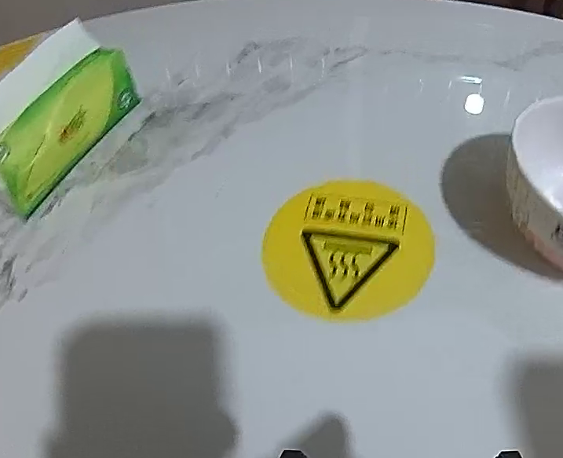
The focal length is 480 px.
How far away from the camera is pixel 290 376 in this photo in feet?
0.77

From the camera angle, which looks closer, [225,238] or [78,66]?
[225,238]

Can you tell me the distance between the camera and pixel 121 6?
1043 millimetres

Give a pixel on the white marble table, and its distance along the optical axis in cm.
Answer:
(169, 357), 25.0 cm

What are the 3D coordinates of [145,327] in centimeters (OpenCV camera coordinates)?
(-7.8, 5.1, 26.3)

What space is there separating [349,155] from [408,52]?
141 millimetres

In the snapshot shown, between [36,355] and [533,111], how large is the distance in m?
0.32

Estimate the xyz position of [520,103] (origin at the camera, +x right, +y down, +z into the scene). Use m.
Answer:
(0.180, -0.108, 0.342)

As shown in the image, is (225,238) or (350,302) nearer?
(350,302)

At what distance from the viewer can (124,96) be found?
368 millimetres

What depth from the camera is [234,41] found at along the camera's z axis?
16.96 inches

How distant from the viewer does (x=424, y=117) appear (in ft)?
1.11

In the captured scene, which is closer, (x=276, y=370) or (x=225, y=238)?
(x=276, y=370)

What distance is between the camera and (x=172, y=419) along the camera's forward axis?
22.9 cm

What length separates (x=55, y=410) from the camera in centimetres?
24.1

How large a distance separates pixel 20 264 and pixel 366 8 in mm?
377

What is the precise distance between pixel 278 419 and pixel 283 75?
27.2 centimetres

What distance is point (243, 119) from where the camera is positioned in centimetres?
35.7

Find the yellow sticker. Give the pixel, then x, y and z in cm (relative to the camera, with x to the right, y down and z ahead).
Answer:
(348, 248), at (3.8, 1.1, 27.5)
